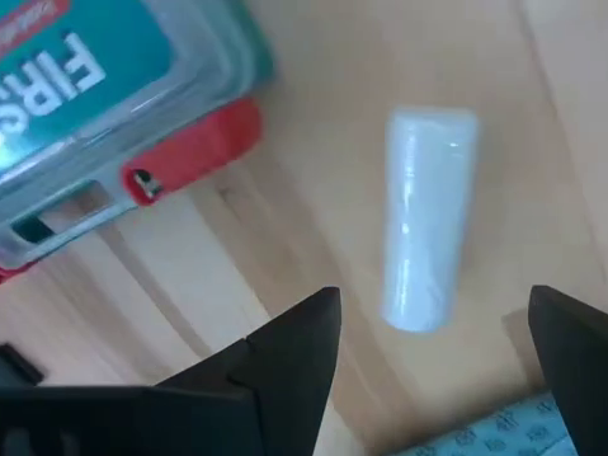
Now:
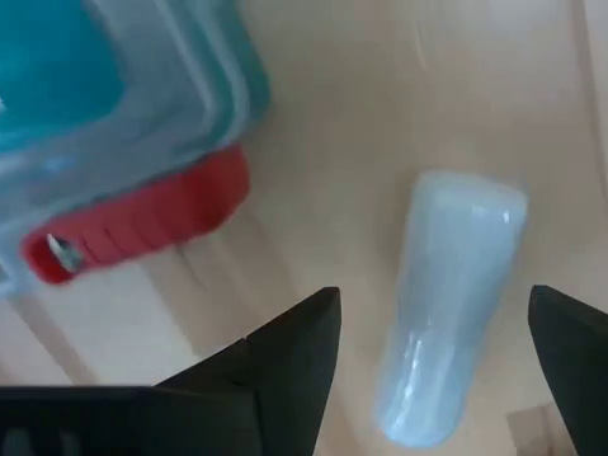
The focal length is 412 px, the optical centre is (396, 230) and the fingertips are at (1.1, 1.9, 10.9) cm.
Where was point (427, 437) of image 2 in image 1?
[427, 325]
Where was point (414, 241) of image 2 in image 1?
[394, 169]
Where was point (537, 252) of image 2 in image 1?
[501, 168]
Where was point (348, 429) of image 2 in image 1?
[367, 328]
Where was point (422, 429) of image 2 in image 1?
[422, 319]
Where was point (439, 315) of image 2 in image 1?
[422, 229]
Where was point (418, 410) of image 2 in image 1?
[416, 304]
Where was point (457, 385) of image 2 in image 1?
[445, 280]
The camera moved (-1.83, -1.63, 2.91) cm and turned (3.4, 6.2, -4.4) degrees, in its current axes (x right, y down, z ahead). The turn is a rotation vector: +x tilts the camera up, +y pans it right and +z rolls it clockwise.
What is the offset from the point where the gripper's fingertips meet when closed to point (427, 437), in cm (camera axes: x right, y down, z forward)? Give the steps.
Match in image 1: (427, 325)
Lens distortion: small
Corrected for the turn = (427, 325) rotated by (-3.4, -6.2, 4.4) degrees = (374, 351)
Disparity in y = 351 - 437 = -86 px
Pixels from centre = 351 - 230 = 121 px
Depth = (focal length · move down - pixels from centre · move ahead) / disparity = (412 · (-1.63) - 121 · 2.91) / (-86) = (-671.56 - 352.11) / (-86) = -1023.67 / (-86) = 11.9 cm
Right of the camera = (x - centre x) · depth / focal length = (427 - 396) · 11.9 / 412 = 0.9 cm
Down from the camera = (y - centre y) · depth / focal length = (437 - 230) · 11.9 / 412 = 6.0 cm
Offset = (right, down, depth) - fingertips = (0.9, 6.0, 11.9) - (1.1, 1.9, 10.9) = (-0.2, 4.1, 1.0) cm
Between the fingers? no
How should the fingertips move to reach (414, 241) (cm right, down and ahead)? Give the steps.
Match in image 1: (394, 169)
Lens distortion: small
Corrected for the turn = (394, 169) rotated by (-3.4, -6.2, 4.4) degrees = (353, 192)
Disparity in x = 353 - 414 = -61 px
Pixels from centre = 353 - 396 = -43 px
Depth = (focal length · move right - pixels from centre · move ahead) / disparity = (412 · (-1.83) - (-43) · 2.91) / (-61) = (-753.96 - (-125.13)) / (-61) = -628.83 / (-61) = 10.3 cm
Right of the camera = (x - centre x) · depth / focal length = (414 - 396) · 10.3 / 412 = 0.5 cm
Down from the camera = (y - centre y) · depth / focal length = (241 - 230) · 10.3 / 412 = 0.3 cm
Offset = (right, down, depth) - fingertips = (0.5, 0.3, 10.3) - (1.1, 1.9, 10.9) = (-0.6, -1.6, -0.6) cm
Between the fingers? maybe
